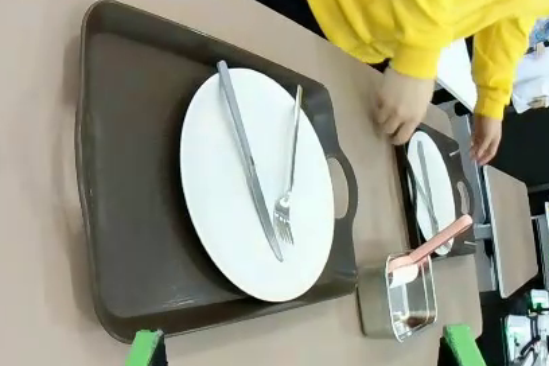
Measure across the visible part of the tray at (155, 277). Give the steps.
Actual size ~ 28.1 cm
Opposite edges: (196, 31), (235, 320)
Size in pixels = sqrt((235 - 196)**2 + (320 - 31)**2) = 292 px
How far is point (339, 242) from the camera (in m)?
0.646
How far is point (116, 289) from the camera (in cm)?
37.1
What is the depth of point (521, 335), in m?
2.041
